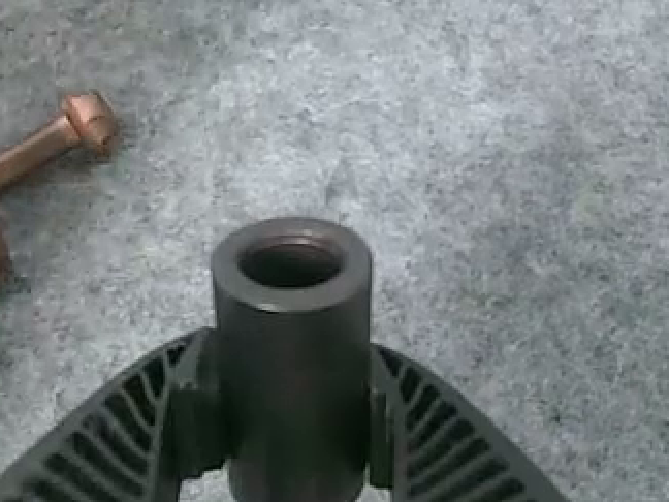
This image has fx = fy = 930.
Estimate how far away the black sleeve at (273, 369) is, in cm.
11.8
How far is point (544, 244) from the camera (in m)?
0.24
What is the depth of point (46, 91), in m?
0.28
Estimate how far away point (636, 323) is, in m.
0.23
